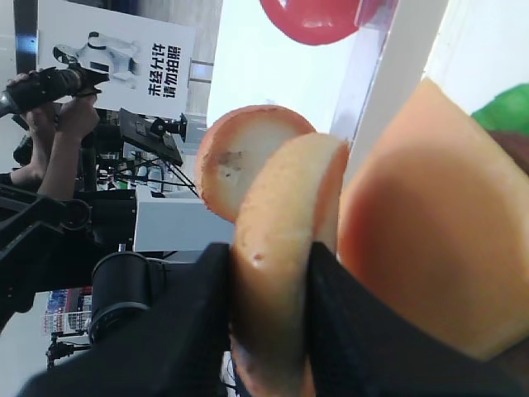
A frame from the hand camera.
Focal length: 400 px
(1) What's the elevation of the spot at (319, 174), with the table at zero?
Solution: It's 4.2 inches up.
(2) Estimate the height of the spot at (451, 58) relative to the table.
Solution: Its height is 0.0 inches.
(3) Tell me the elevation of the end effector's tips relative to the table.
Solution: The tips are 4.7 inches up.
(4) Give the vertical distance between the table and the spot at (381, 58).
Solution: Its height is 0.9 inches.
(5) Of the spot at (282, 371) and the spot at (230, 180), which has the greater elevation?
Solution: It's the spot at (282, 371).
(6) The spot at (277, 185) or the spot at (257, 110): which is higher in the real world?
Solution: It's the spot at (277, 185).
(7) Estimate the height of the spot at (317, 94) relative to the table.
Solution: Its height is 0.0 inches.
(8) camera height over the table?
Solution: It's 6.4 inches up.
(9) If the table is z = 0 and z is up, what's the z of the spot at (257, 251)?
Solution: It's 5.1 inches up.
